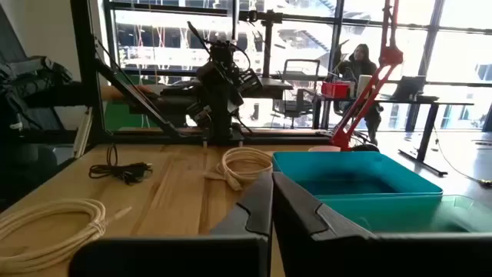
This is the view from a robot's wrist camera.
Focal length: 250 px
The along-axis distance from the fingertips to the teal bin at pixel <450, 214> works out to 23.9 cm.
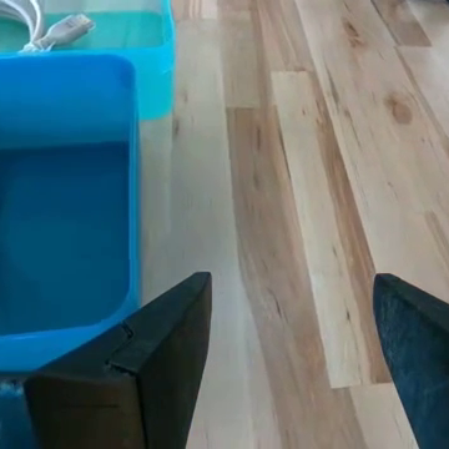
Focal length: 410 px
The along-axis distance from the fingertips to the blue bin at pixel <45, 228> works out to 15.1 cm.
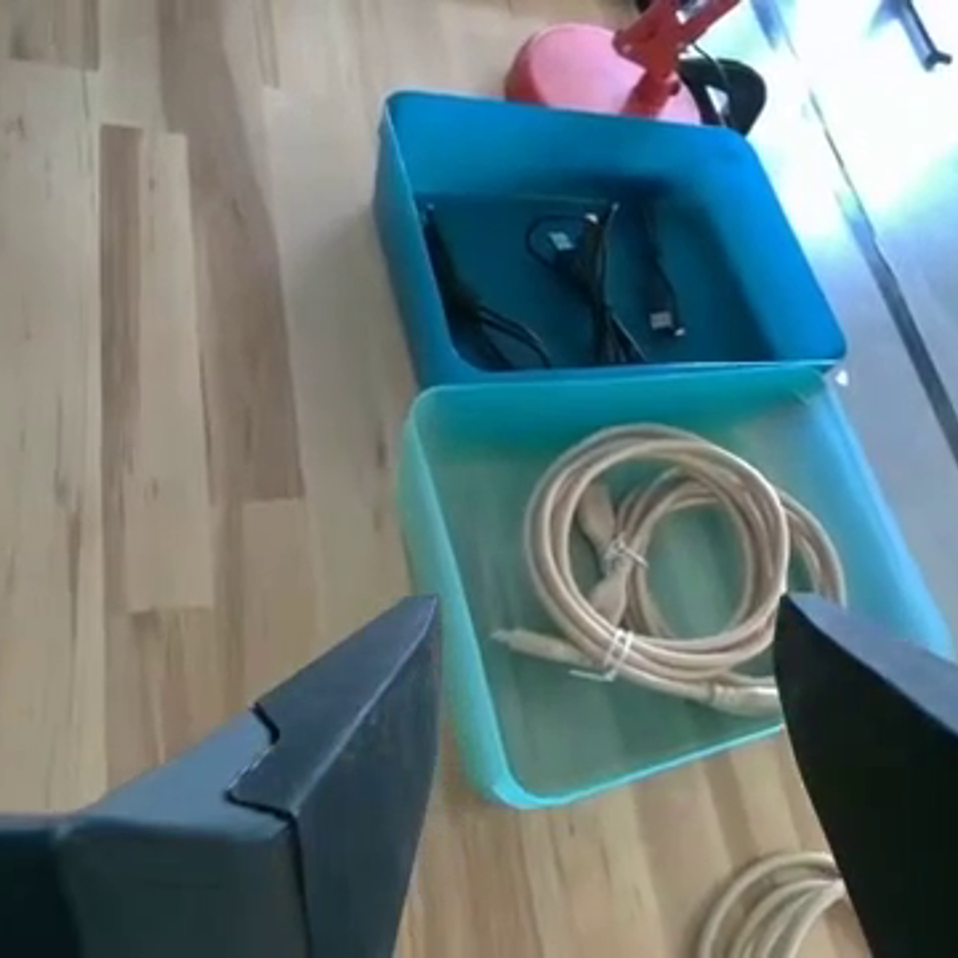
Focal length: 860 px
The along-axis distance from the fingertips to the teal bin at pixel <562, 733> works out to 24.6 cm.
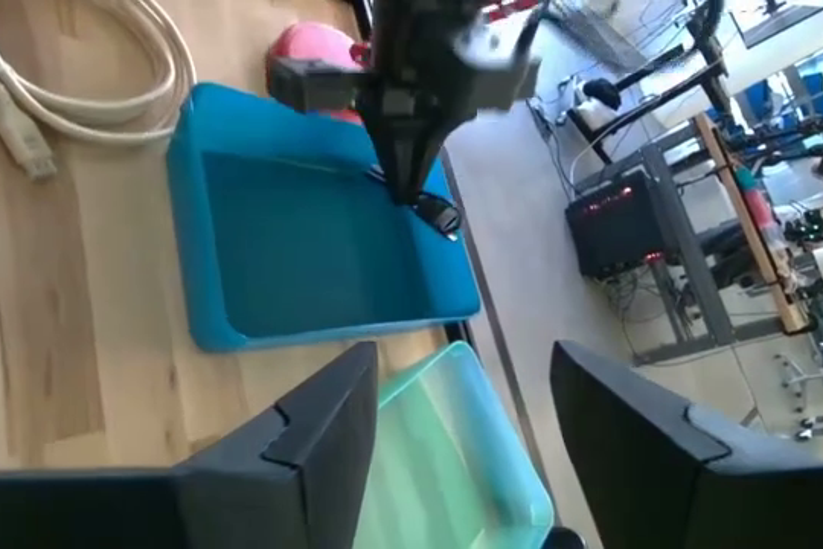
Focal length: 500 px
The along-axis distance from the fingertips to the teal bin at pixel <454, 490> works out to 26.2 cm.
